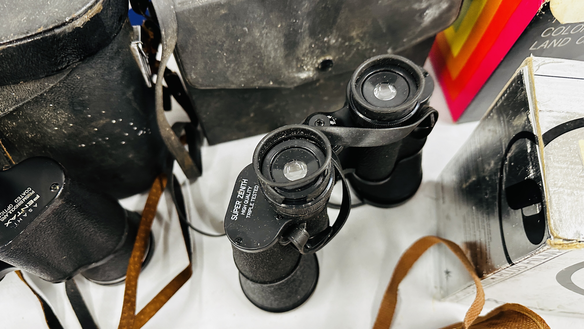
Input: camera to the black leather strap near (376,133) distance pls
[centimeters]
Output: 32.5 cm or so.
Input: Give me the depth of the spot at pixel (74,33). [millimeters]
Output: It's about 302 mm away.
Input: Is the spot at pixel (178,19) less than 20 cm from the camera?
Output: no
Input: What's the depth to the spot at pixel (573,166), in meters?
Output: It's roughly 0.289 m from the lens.
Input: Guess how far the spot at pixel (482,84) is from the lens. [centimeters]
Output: That's 42.4 cm.
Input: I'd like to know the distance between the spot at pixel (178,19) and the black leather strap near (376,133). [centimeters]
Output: About 14.5 cm apart.
